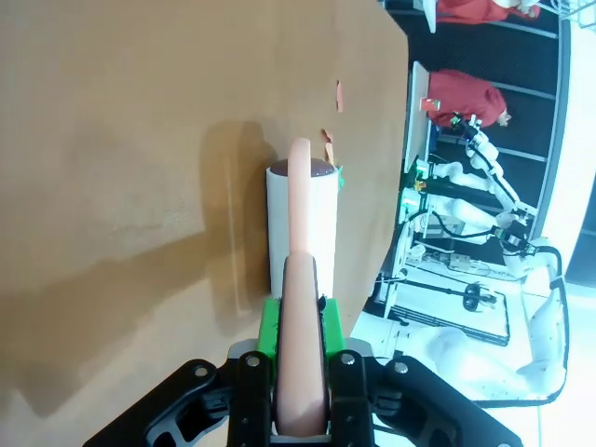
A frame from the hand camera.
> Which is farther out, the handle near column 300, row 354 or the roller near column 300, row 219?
The roller is the more distant one.
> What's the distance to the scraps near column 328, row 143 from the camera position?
About 306 millimeters from the camera.
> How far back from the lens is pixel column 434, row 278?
About 4466 millimeters.
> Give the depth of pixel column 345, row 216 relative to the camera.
The camera is 408 millimeters from pixel column 345, row 216.
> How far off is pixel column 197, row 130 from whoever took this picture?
I'd estimate 146 millimeters.
